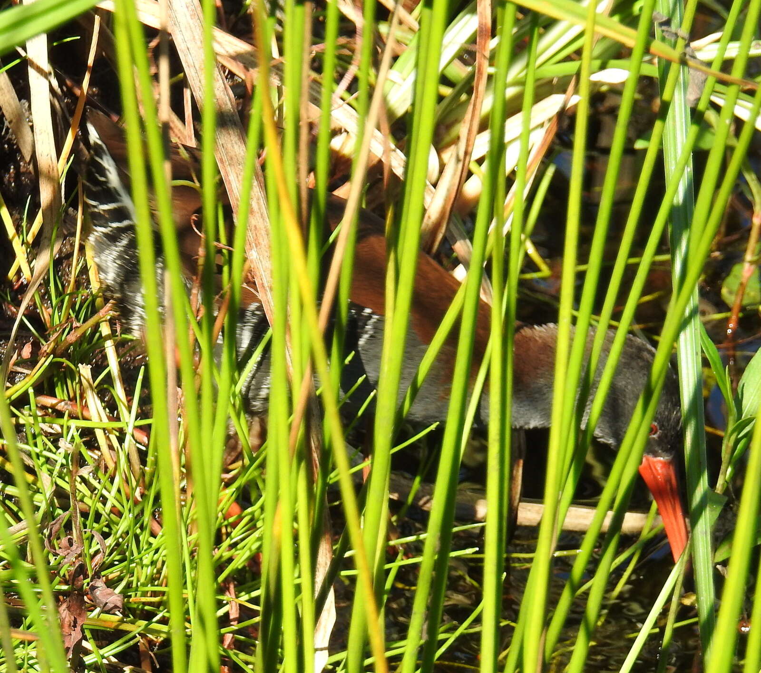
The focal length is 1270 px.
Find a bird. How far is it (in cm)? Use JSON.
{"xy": [371, 329], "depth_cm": 49.9}
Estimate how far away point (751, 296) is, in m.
0.579
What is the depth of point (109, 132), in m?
0.508
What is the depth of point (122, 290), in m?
0.482
